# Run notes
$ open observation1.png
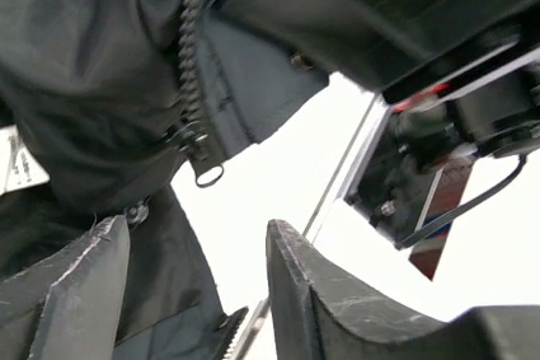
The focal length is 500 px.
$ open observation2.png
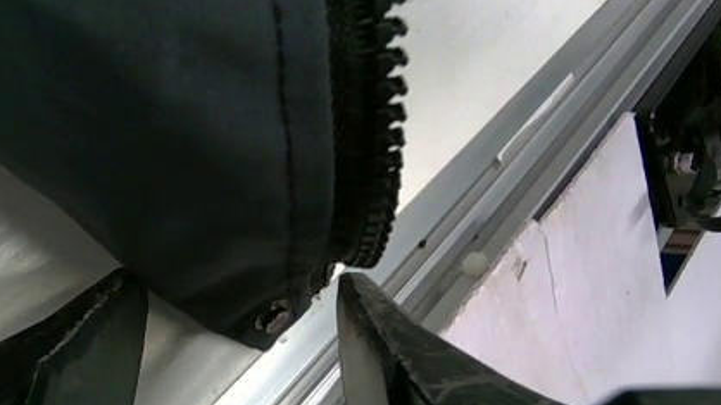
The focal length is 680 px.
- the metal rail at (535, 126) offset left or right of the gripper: 4.7 inches right
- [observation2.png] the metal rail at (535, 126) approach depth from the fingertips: 5.0 inches
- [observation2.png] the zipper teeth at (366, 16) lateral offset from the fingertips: 0.7 inches right
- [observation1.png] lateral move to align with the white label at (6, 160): 4.3 inches left
